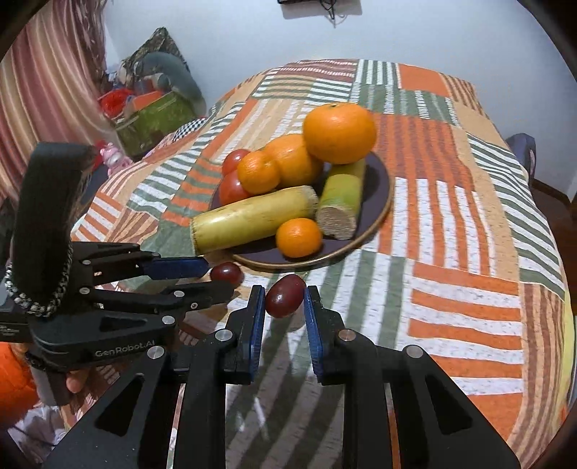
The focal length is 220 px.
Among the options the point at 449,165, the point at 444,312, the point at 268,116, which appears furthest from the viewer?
the point at 268,116

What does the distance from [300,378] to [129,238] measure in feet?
0.91

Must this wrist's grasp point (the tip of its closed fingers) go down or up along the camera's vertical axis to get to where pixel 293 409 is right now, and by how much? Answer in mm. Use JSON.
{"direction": "down", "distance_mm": 63}

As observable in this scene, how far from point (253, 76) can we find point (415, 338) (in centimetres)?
60.9

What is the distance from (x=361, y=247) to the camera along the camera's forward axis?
0.551 feet

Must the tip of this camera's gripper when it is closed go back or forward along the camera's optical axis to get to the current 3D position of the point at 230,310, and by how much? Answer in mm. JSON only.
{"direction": "forward", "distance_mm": 32}

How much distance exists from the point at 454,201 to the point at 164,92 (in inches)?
65.65

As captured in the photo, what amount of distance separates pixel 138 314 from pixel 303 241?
0.384 feet

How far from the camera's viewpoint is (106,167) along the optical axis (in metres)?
0.73

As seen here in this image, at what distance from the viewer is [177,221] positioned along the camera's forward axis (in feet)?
0.84

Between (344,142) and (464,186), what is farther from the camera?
(464,186)

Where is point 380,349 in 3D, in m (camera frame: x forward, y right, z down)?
(0.070, 0.036, 0.040)

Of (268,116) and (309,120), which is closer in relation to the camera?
(309,120)

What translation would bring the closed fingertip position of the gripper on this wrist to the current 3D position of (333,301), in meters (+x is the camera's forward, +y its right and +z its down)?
(0.018, 0.034, 0.007)

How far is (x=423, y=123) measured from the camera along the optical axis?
0.28 metres

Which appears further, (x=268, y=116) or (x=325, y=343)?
(x=268, y=116)

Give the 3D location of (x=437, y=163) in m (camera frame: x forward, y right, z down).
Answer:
(0.216, 0.192, -0.094)

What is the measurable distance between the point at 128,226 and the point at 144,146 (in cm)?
135.1

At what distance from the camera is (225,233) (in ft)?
0.56

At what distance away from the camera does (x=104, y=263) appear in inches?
4.90

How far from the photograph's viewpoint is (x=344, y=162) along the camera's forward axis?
0.543 ft

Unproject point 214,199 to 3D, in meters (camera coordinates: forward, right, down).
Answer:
(0.248, -0.079, -0.046)

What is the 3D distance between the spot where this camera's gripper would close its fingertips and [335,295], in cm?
4.2

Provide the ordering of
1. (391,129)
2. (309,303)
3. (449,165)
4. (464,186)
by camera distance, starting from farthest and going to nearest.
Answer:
1. (391,129)
2. (449,165)
3. (464,186)
4. (309,303)

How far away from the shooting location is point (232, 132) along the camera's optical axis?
347 mm

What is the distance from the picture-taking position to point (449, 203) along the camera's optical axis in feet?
0.58

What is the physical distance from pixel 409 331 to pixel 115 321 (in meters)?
0.17
